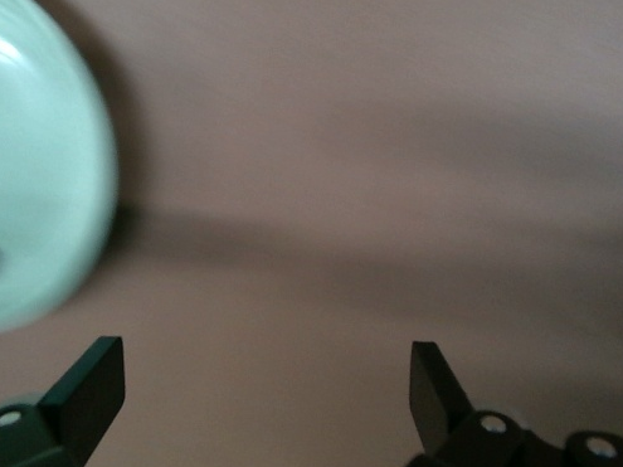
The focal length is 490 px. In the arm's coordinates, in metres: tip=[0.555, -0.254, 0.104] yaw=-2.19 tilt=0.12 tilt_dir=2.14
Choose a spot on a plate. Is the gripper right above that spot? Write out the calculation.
Plate: at (18, 127)
Where the gripper would land: (288, 256)
Offset right in the image ≈ -0.140 m
Offset up in the image ≈ 0.076 m
Image right, in the arm's axes = (cos(yaw), sin(yaw)) = (cos(-2.19), sin(-2.19)) = (-0.580, -0.814)
Image up, in the arm's axes = (-sin(yaw), cos(yaw)) = (0.814, -0.580)
Move = offset right · image right + offset up · image up = -0.140 · (-0.580, -0.814) + 0.076 · (0.814, -0.580) = (0.143, 0.070) m
New position = tip + move = (0.555, -0.254) + (0.143, 0.070) = (0.698, -0.184) m
Distance to move = √(0.143² + 0.070²) = 0.159 m
Lined up (within 0.02 m)? 0.159 ≥ 0.02, so no
